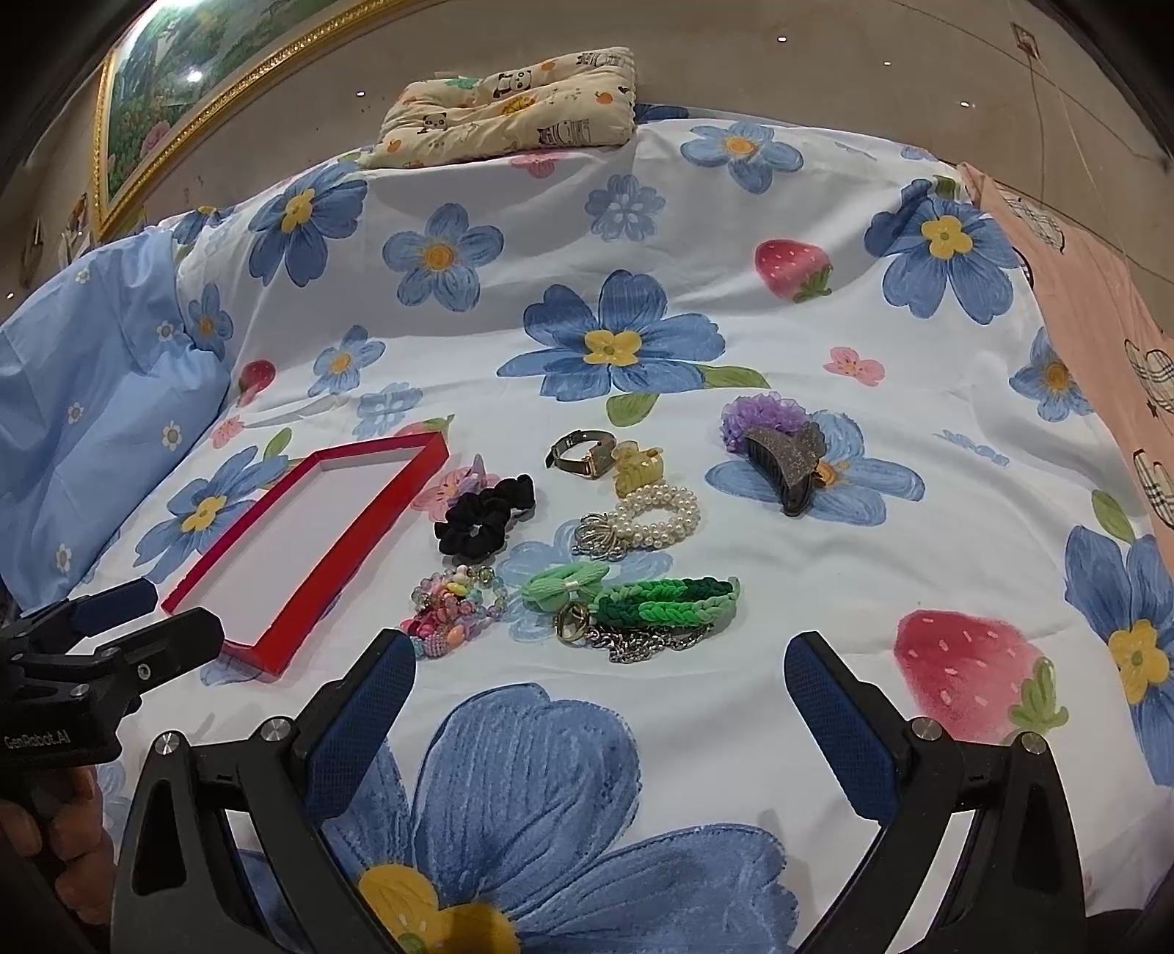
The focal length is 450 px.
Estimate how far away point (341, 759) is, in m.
0.07
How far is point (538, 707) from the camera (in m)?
0.19
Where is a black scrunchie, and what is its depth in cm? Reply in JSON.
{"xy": [470, 531], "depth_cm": 32.1}
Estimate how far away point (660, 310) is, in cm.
58.0
